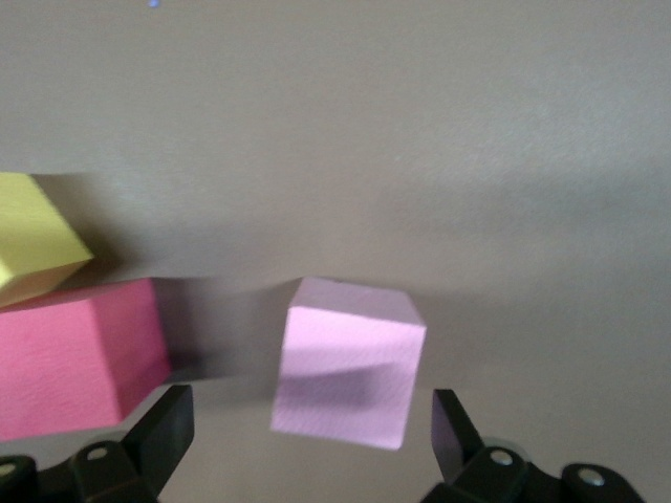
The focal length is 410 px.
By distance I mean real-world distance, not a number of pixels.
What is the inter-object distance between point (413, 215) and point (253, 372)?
0.438ft

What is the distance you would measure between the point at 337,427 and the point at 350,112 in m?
0.161

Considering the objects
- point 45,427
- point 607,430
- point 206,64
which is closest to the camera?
point 45,427

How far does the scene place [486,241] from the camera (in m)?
0.233

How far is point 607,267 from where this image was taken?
235 millimetres

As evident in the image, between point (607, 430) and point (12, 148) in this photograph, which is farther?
point (607, 430)

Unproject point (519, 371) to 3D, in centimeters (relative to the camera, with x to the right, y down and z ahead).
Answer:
(10.9, 7.0, 24.4)

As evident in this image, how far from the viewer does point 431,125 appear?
0.224m

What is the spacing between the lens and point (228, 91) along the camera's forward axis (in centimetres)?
22.2

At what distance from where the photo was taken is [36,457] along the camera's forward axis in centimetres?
25.5

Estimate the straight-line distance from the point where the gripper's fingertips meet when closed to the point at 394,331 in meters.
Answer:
0.046

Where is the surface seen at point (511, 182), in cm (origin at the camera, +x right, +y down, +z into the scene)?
(9.7, -4.1, 22.8)

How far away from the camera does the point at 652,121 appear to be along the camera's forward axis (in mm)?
223

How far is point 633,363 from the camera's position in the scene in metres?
0.243

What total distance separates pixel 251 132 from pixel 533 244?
0.172 meters

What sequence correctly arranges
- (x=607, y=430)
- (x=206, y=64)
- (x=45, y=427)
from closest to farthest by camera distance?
1. (x=45, y=427)
2. (x=206, y=64)
3. (x=607, y=430)

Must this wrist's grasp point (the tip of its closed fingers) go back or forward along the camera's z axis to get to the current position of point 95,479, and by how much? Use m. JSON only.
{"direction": "back", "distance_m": 0.072}

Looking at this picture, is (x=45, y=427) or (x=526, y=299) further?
(x=526, y=299)

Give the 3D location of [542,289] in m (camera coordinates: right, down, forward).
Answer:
(0.119, 0.020, 0.237)

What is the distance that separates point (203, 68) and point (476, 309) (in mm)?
205

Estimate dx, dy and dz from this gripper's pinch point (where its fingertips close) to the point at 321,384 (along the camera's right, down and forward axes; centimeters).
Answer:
(0.3, -0.7, 1.1)

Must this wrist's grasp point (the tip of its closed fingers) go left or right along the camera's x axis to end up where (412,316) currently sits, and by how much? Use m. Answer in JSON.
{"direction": "right", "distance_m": 0.044}

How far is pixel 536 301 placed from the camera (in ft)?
0.781

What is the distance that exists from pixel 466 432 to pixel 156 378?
0.174 metres

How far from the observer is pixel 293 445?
25.2 centimetres

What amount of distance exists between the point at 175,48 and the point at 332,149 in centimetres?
10.1
